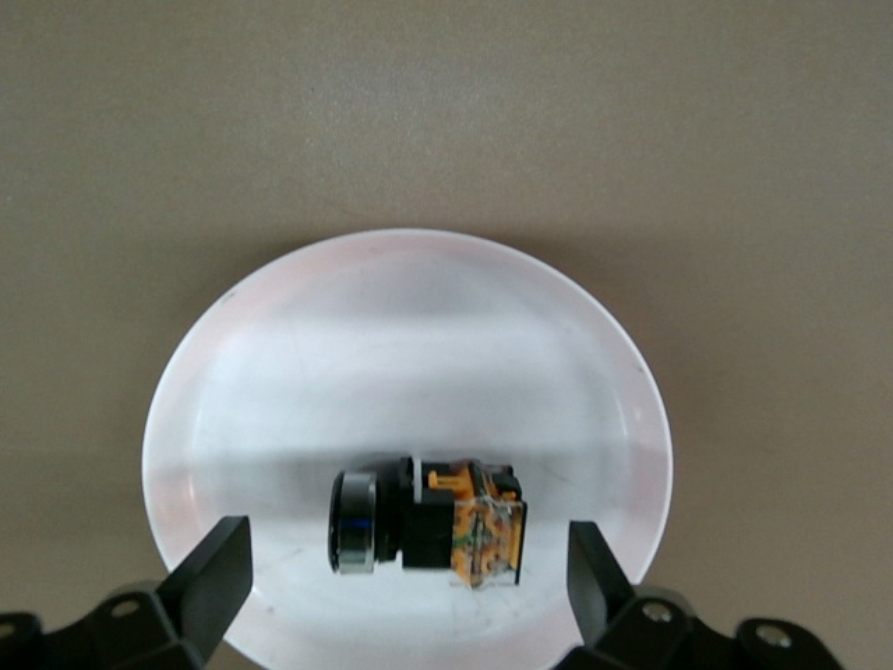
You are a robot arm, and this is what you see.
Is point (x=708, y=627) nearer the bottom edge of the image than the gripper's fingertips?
Yes.
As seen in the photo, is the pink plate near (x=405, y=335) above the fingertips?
Yes.
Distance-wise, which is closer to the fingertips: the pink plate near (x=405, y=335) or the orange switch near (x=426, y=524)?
The orange switch.
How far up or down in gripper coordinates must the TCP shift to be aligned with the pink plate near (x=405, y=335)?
0.057 m up.
